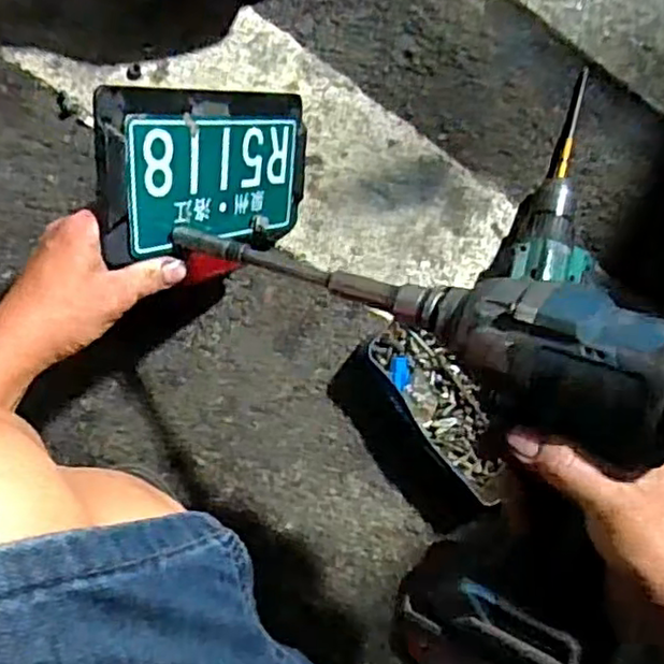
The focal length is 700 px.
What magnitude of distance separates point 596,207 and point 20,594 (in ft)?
1.972

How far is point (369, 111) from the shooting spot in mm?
609

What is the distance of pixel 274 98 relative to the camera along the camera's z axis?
0.535m

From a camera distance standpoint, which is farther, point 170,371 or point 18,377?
point 170,371

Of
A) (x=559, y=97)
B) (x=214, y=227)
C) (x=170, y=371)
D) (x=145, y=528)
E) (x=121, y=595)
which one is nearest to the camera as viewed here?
(x=121, y=595)

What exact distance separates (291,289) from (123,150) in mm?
204

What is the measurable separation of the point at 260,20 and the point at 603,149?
0.334 m

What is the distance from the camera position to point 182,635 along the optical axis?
0.226 metres

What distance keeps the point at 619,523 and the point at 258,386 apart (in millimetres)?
337

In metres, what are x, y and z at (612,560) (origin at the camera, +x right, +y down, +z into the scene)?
(0.137, 0.112, 0.340)

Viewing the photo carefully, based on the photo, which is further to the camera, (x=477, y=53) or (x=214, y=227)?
(x=477, y=53)

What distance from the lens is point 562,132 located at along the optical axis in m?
0.638

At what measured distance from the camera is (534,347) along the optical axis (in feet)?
1.080

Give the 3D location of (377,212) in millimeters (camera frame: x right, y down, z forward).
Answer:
(40, -105, 609)

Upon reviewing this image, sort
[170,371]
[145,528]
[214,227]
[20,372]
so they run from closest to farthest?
[145,528] → [20,372] → [214,227] → [170,371]

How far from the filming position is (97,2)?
56.7cm

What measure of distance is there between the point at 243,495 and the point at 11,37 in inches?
16.59

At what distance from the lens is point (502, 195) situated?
0.629 meters

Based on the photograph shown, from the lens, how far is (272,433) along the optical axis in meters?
0.603

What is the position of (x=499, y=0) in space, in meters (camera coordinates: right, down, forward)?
(0.154, -0.306, 0.642)

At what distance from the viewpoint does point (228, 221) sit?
0.521 meters

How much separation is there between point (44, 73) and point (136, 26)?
0.277 ft

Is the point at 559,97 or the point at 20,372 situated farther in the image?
the point at 559,97
